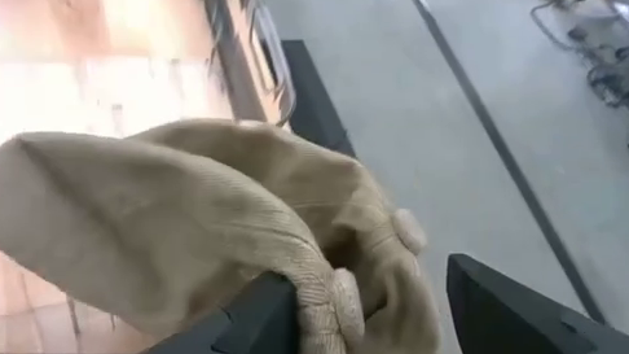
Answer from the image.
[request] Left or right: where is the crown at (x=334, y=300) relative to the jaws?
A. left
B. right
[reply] A.
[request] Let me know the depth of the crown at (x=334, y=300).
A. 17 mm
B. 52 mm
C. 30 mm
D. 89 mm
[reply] D.
